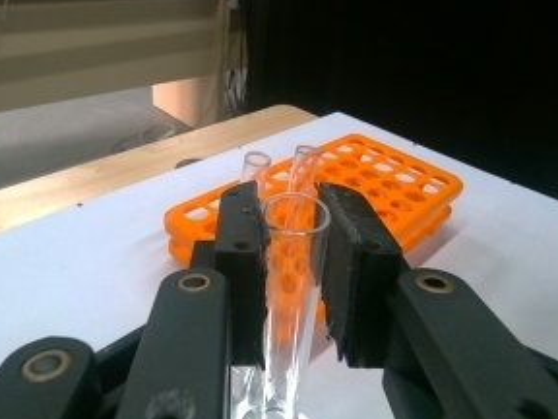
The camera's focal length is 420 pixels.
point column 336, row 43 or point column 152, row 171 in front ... point column 152, row 171
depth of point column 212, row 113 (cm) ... 192.2
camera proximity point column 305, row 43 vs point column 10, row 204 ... point column 10, row 204
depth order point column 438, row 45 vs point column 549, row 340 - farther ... point column 438, row 45
